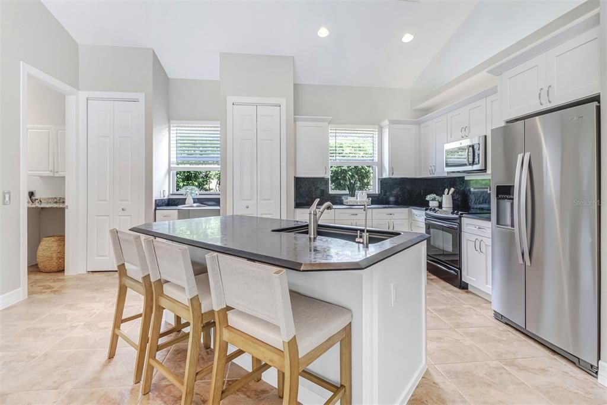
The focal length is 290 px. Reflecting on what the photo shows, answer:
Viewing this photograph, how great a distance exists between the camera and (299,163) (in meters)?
4.79

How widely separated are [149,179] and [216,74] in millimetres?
2053

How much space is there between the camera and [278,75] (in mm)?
4398

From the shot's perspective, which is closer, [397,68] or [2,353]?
[2,353]

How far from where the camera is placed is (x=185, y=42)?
4.20 metres

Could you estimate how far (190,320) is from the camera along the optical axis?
156 centimetres

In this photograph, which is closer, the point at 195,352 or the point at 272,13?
the point at 195,352

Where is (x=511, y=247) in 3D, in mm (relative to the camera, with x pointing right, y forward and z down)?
(1788, 2523, 390)

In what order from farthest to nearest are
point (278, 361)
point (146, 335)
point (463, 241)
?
point (463, 241) > point (146, 335) > point (278, 361)

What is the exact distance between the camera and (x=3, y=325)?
2654 mm

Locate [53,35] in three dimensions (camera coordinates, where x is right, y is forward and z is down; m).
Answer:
(-3.15, 3.69, -2.10)

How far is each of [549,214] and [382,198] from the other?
3.24 metres

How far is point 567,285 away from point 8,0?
5784 mm

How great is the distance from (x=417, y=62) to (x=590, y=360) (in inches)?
175

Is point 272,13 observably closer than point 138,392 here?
No

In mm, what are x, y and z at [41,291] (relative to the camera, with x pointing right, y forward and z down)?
(-3157, 3529, 1067)

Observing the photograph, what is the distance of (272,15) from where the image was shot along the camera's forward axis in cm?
386

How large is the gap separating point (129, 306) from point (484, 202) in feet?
14.7

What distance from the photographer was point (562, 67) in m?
2.21

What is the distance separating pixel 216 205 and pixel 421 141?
3716 millimetres

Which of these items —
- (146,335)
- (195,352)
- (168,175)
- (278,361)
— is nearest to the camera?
(278,361)

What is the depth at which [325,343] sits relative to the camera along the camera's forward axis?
130cm

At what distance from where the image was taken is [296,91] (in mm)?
5129
